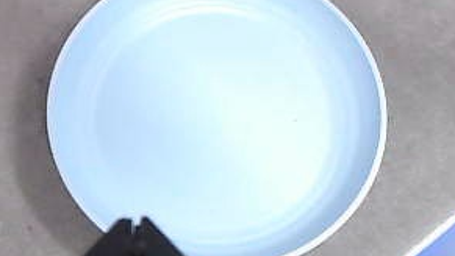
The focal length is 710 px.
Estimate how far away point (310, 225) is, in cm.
40.4
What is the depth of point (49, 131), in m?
0.420
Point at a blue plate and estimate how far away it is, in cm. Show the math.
Position in the image: (218, 108)
Opposite edges: (62, 47), (372, 177)
Size in the image = sqrt((372 - 62)**2 + (177 - 47)**2) = 336 px
Physical size ~ 20.2 cm
Distance from the camera = focal length * physical size / size in the image = 710 * 20.2 / 336 = 42.7 cm
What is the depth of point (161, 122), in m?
0.438
